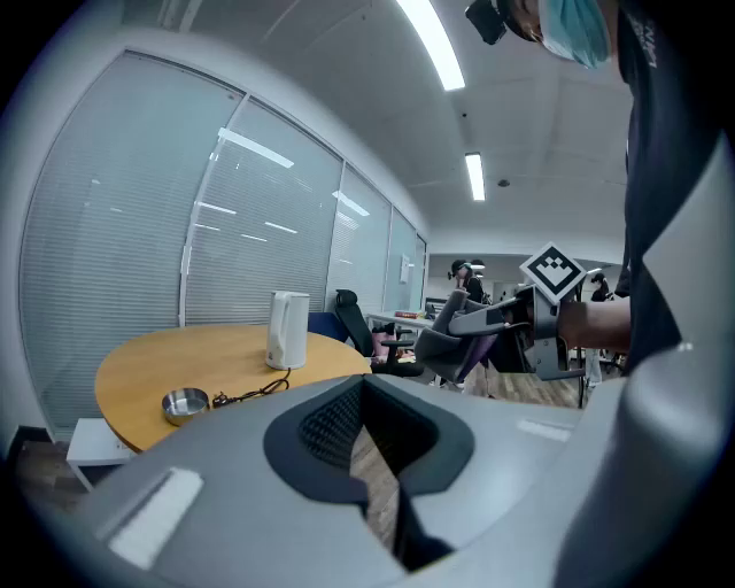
The 3D distance between the spot at x=222, y=342 and the spot at x=419, y=246 comes to 411cm.
The distance from the spot at x=287, y=169 to the spot at x=462, y=283 is 219cm.
Between the spot at x=354, y=234 and the spot at x=265, y=269, the distance is 106cm.
Seen from the camera, the spot at x=507, y=160 lies at a depth of 201cm.
In this photo, of the spot at x=462, y=283 and the spot at x=419, y=246, the one closer to the camera is the spot at x=462, y=283.
Of the pair the spot at x=287, y=169 and the spot at x=222, y=342, the one farther out is the spot at x=287, y=169.
